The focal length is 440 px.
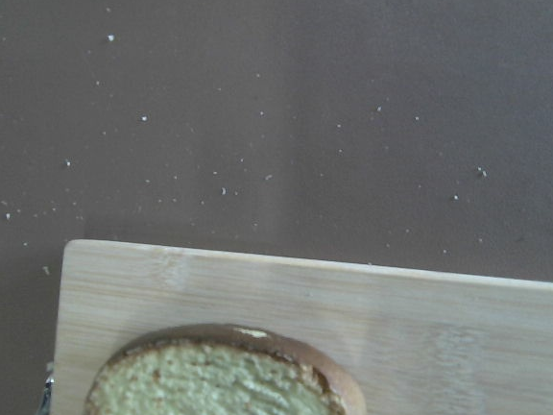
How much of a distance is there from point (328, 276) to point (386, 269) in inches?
0.86

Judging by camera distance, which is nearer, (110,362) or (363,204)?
(110,362)

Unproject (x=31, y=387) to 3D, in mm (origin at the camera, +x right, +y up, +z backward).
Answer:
(-118, -86, -212)

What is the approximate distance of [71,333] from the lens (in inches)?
7.50

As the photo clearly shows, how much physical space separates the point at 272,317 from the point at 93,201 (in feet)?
0.338

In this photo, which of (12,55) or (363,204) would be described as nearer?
(363,204)

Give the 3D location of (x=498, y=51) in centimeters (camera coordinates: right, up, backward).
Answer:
(8.7, 6.1, -17.3)

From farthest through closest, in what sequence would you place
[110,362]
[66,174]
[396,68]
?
1. [66,174]
2. [396,68]
3. [110,362]

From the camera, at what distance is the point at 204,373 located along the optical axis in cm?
15.5

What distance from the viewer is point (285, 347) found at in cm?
15.9

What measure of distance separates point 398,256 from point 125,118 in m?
0.137

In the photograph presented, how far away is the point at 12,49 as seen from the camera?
0.221 m

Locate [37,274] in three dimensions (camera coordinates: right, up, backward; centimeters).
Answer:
(-11.5, -3.2, -21.4)

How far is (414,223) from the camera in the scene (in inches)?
6.99

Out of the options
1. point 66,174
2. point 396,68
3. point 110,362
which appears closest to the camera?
point 110,362

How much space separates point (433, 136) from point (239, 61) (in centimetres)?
8.9

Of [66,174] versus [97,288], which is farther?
[66,174]

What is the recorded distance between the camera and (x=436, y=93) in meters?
0.178

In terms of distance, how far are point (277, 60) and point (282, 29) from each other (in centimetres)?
1.3

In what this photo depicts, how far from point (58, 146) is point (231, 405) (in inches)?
5.77

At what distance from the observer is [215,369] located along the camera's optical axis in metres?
0.154

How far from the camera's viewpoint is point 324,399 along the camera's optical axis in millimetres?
148

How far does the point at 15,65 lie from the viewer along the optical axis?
221mm
